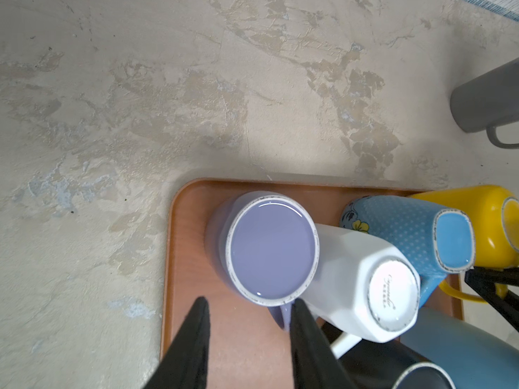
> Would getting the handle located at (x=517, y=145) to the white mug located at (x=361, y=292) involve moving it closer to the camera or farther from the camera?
Closer.
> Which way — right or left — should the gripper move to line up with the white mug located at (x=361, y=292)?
Right.
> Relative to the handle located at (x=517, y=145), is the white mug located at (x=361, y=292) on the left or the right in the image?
Left.
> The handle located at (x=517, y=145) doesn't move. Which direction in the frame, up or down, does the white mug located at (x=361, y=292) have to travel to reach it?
Up.
